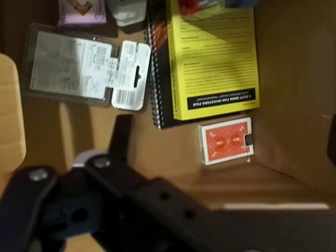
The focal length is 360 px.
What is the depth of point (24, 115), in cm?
51.4
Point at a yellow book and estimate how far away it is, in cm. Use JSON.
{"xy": [214, 59], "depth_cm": 56.2}
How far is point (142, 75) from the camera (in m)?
0.544
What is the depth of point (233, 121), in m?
0.608
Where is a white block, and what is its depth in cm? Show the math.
Position in the image: (126, 5)
Edges: (108, 8), (146, 1)
Span in the image = √((146 - 108)² + (8 - 1)²) = 39 px
Actual span ≈ 5.5 cm
Depth = focal length × actual span / span in the image = 360 × 5.5 / 39 = 50.8 cm
